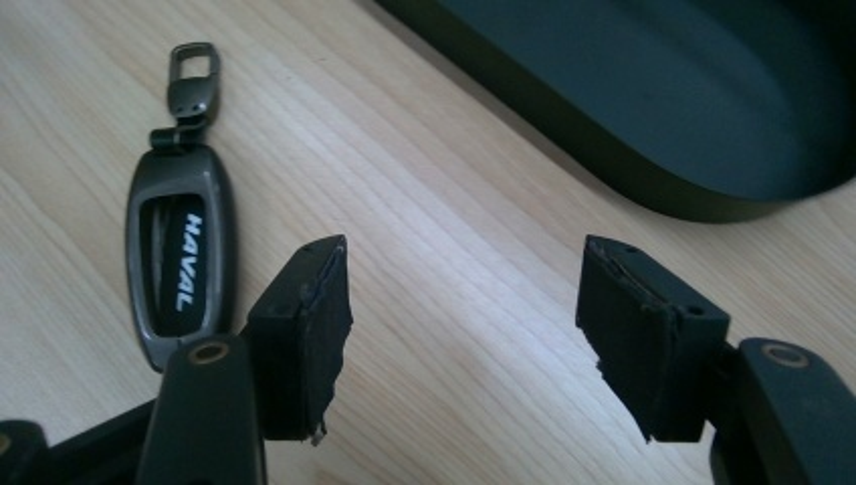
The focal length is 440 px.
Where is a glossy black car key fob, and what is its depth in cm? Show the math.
Position in the image: (180, 243)
Opposite edges: (128, 207), (231, 207)
Size in the image = 231 - 128 = 103 px
True size ≈ 3.7 cm
Distance from the camera = focal length · true size / size in the image = 440 · 3.7 / 103 = 15.8 cm
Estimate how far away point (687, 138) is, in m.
0.202
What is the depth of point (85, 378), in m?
0.166
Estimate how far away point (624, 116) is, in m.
0.204
